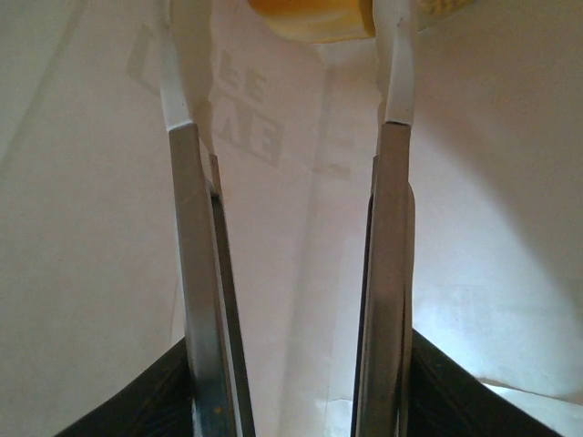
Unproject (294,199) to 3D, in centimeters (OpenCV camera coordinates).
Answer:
(0.1, -1.5, 24.3)

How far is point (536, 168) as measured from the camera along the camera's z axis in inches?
6.41

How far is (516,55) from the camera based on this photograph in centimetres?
16.5

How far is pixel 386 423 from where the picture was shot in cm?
6.8

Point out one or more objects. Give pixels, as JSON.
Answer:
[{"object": "fake bread", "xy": [310, 16]}]

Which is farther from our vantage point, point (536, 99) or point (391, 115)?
point (536, 99)

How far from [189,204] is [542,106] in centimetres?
16.6

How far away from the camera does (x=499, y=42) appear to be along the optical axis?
0.552 ft

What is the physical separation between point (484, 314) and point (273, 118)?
0.582ft

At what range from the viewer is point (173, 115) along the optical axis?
0.085 m

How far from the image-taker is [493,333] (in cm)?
17.7

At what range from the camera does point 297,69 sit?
0.243m

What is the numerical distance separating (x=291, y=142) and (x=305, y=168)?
0.88 inches

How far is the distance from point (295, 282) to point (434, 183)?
0.368 feet

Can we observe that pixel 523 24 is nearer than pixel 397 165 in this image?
No

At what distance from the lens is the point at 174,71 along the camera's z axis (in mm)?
87

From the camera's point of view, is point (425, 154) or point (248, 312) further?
point (248, 312)

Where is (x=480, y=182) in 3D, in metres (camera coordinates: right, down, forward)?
(0.094, -0.020, 0.177)
